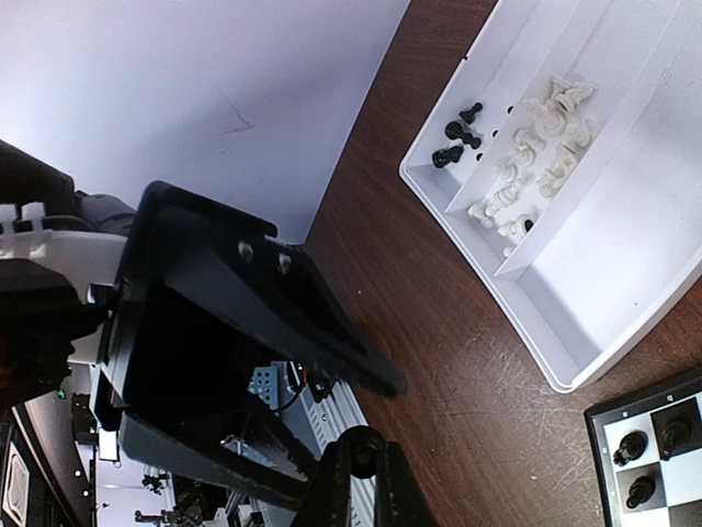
> What's the camera's distance to the spot at <659, 160> (cm)?
Close to 18.5 cm.
> need distance the spot at <622, 180> to the spot at <325, 399>
Answer in cm.
About 46.1 cm.
> I'd like to know the distance between the spot at <169, 36> and the spot at <619, 356>. Answer in cm.
Best guess: 61.9 cm.
> Let me know the depth of the spot at <169, 36>. Answer in cm.
42.0 cm or so.
> Tell which is farther away: the spot at <215, 206> or the spot at <325, 399>.
I'd go with the spot at <325, 399>.
> From where the camera stands, is the spot at <622, 180> or the spot at <264, 159> closer?
That would be the spot at <622, 180>.
> Estimate the distance between the camera and the spot at <619, 356>. Answer in cm.
Estimated at 18.7 cm.
